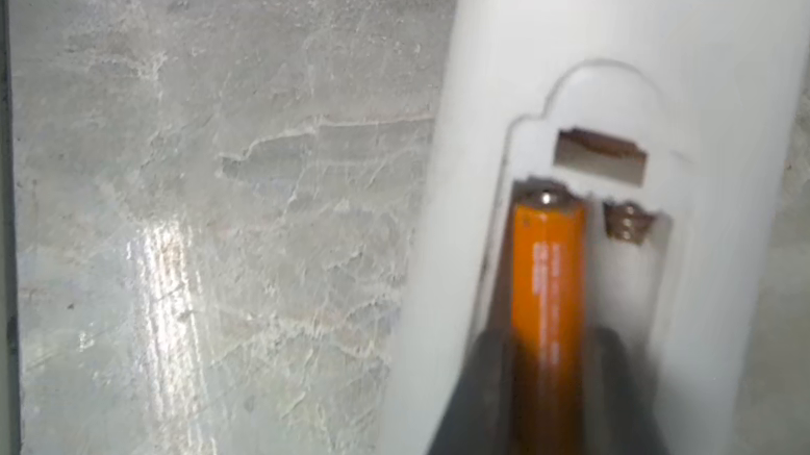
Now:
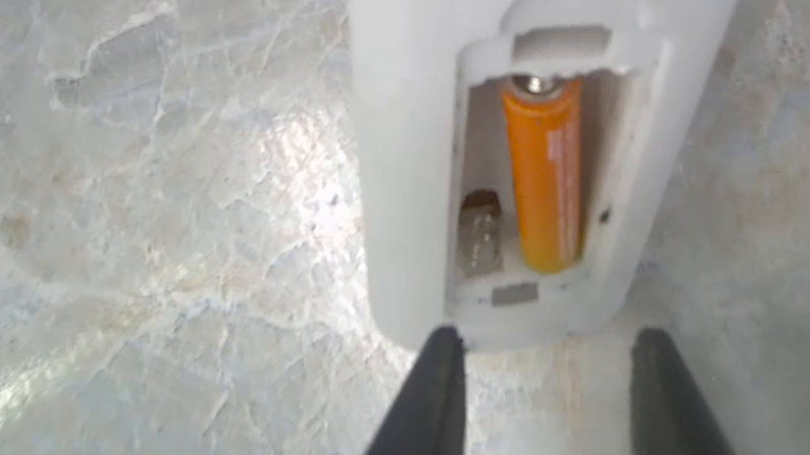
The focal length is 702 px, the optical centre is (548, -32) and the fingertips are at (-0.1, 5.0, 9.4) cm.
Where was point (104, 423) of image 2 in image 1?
[211, 399]
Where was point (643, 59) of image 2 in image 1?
[672, 198]
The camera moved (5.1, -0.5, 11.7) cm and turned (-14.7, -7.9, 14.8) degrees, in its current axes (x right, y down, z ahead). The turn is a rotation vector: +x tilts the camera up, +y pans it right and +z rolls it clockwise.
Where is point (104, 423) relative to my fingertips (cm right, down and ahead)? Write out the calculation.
Same point in image 1: (211, 399)
Lens distortion: small
With the camera's turn undone = (211, 399) rotated by (14.7, 7.9, -14.8) degrees = (433, 217)
Parallax in x = 433 - 104 = 329 px
Pixels from centre = 433 - 548 = -115 px
Depth = (focal length × move right - pixels from centre × move ahead) / parallax = (702 × 5.1 - (-115) × 11.7) / 329 = (3580.2 - (-1345.5)) / 329 = 4925.7 / 329 = 15.0 cm
Right of the camera ≈ -9.5 cm
Down from the camera ≈ 9.1 cm
Offset = (right, down, depth) - fingertips = (-9.5, 9.1, 15.0) - (-0.1, 5.0, 9.4) = (-9.4, 4.1, 5.6) cm
Between the fingers? no
